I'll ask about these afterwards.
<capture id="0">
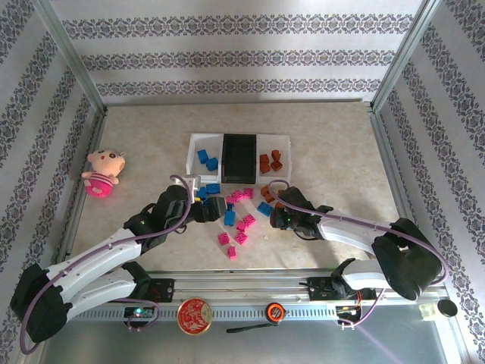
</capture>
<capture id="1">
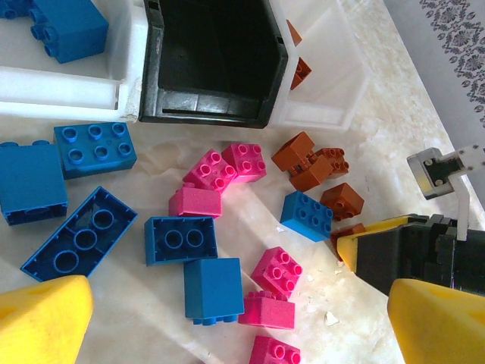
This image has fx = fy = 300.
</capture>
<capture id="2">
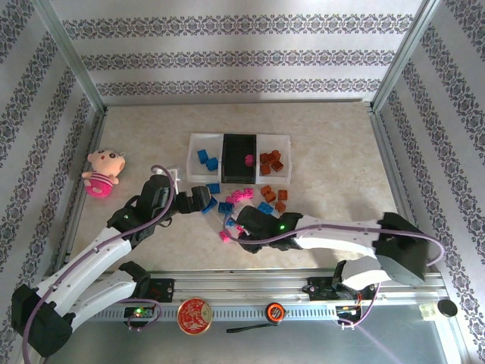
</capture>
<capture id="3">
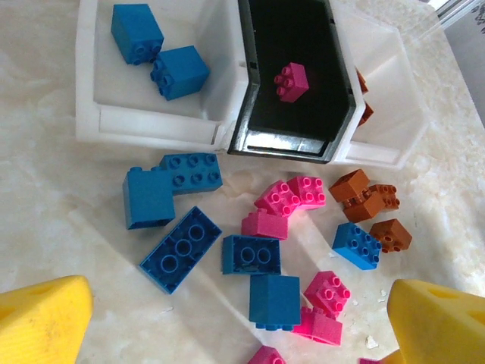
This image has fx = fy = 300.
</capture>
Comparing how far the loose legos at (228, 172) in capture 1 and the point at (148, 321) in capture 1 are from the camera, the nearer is the point at (148, 321) in capture 1.
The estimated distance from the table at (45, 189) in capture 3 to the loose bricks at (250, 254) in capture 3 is 16.7 cm.
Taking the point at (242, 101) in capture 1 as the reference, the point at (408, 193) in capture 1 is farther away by 17.1 cm.
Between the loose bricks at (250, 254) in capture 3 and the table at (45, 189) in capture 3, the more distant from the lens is the loose bricks.
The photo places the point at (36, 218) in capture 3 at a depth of 21.1 cm.
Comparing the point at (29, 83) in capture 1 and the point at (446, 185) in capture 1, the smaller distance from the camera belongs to the point at (29, 83) in capture 1.
